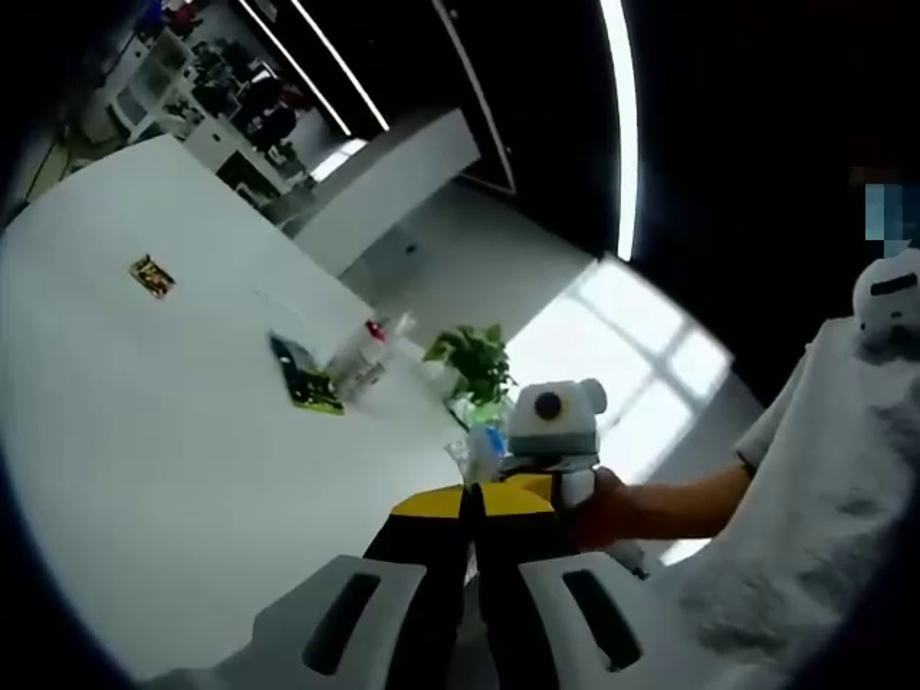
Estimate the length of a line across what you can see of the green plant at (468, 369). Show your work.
True size ≈ 37.2 cm
Opposite edges: (458, 326), (476, 404)
Size in the image = √((476 - 458)² + (404 - 326)²) = 80 px
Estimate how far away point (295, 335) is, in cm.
50.8
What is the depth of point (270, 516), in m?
0.192
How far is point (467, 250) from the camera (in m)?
3.344
